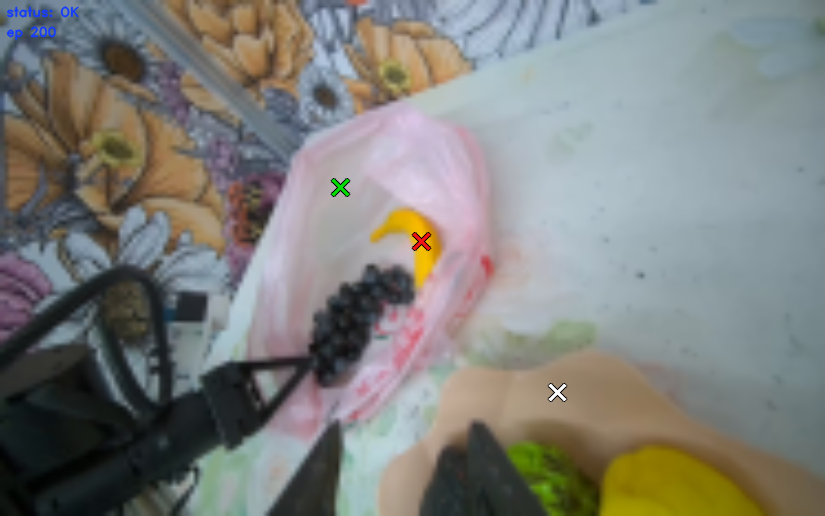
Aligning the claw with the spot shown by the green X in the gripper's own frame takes 3.2 inches to the left and 0.4 inches up.
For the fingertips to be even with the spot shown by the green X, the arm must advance 13.1 inches.
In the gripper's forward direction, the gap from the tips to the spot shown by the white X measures 3.3 inches.
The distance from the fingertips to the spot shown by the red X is 10.3 inches.
